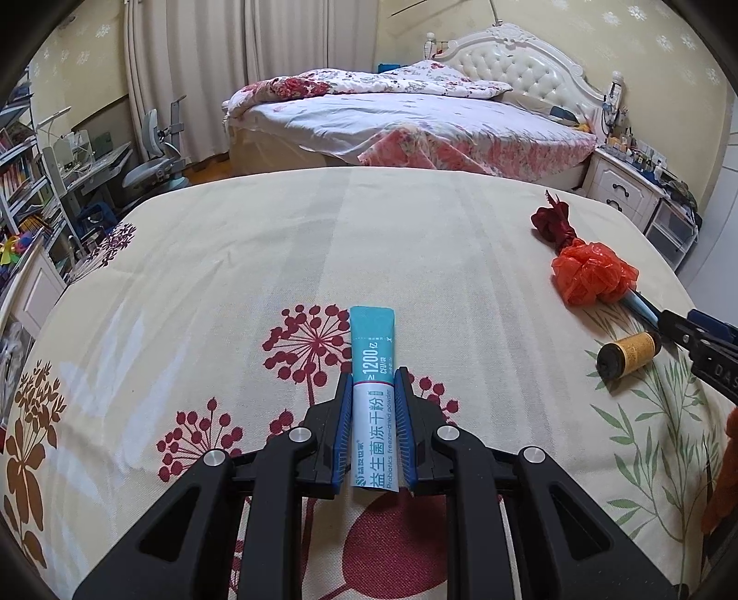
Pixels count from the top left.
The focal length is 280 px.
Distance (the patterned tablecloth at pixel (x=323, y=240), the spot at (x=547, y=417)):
19.2 cm
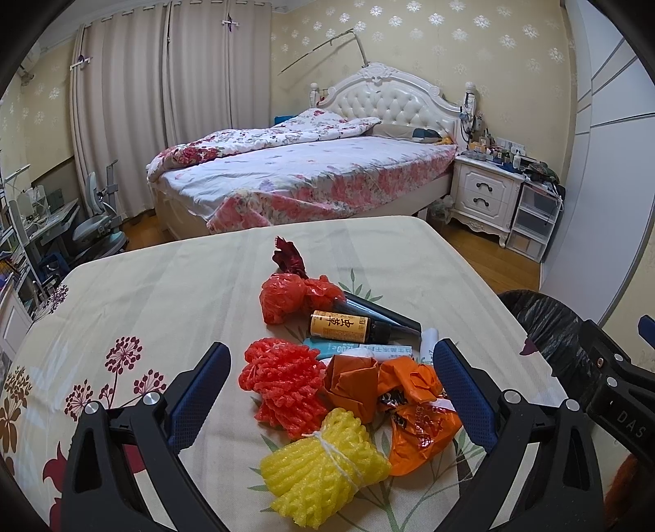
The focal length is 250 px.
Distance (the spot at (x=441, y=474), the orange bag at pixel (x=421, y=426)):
5.2 cm
